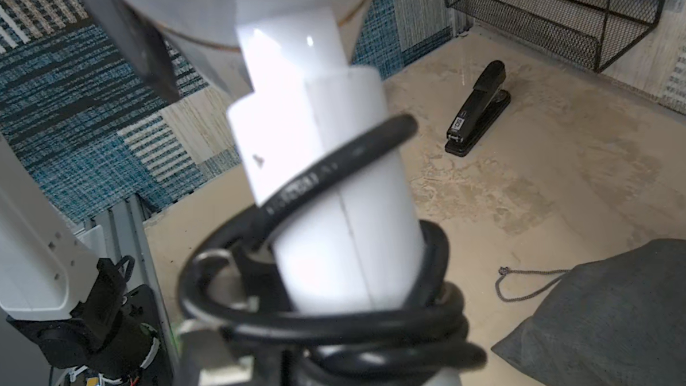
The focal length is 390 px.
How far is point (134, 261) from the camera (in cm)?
55.6
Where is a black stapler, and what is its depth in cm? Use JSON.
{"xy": [488, 100], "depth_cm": 60.2}
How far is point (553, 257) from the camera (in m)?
0.463
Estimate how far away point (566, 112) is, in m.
0.609
